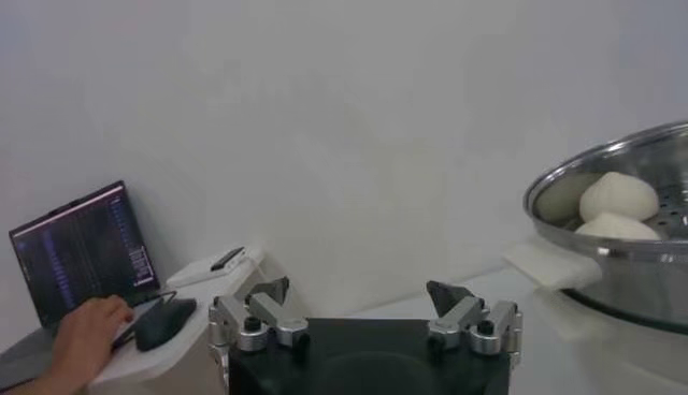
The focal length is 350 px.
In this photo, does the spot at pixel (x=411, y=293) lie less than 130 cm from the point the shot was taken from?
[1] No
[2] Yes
2
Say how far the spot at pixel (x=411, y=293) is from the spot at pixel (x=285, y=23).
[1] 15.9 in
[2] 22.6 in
2
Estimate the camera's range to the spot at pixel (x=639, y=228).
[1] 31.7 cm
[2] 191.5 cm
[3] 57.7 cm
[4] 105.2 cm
1
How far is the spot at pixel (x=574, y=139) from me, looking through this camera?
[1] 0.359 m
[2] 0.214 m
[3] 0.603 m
3
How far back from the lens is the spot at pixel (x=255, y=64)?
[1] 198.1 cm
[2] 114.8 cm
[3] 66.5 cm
3
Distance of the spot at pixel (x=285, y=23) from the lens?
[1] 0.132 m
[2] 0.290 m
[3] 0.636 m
3
